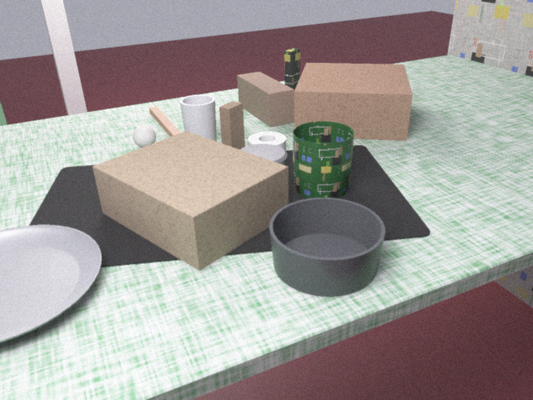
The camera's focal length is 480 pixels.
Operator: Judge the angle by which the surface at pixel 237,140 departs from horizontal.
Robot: About 90°
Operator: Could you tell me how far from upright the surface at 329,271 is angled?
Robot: About 4°
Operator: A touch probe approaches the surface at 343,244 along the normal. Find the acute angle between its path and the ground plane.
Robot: About 90°
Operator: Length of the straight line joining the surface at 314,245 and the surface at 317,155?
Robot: About 5.4 in
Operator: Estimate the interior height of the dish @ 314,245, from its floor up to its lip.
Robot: About 2.0 in
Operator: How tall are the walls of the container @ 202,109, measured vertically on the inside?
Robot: About 3.6 in
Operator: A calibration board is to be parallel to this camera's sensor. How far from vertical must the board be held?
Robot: About 30°
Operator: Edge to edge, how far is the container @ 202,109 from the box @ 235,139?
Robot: About 0.4 in
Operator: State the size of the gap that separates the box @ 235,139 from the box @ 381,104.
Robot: About 4.2 in
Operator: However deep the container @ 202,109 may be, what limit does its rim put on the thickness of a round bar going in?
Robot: About 2.1 in
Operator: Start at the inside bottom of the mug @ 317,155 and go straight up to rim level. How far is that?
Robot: About 3.6 in
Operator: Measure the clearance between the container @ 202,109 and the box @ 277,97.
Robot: About 5.3 in
